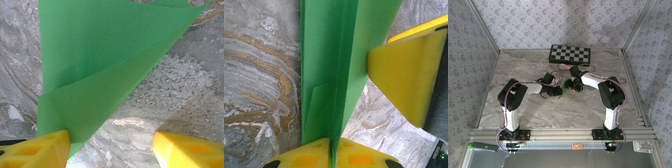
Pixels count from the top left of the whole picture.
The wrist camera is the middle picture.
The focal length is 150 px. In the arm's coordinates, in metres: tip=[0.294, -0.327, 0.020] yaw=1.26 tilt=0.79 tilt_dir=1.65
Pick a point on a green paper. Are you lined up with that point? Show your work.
Green paper: pixel (332, 56)
Spot straight below the gripper: (327, 142)
Error right in the image: about -0.002 m
Error up in the image: about 0.055 m
Image right, in the arm's axes = (cos(yaw), sin(yaw)) = (cos(1.26), sin(1.26)) = (0.306, 0.952)
Image up, in the arm's axes = (-sin(yaw), cos(yaw)) = (-0.952, 0.306)
Move = error right * image right + error up * image up = -0.002 * (0.306, 0.952) + 0.055 * (-0.952, 0.306) = (-0.053, 0.015) m
Goal = tip + move = (0.294, -0.327) + (-0.053, 0.015) = (0.241, -0.312) m
Distance to move = sqrt((-0.053)^2 + 0.015^2) = 0.055 m
Lined up (within 0.02 m)? 0.055 >= 0.02, so no
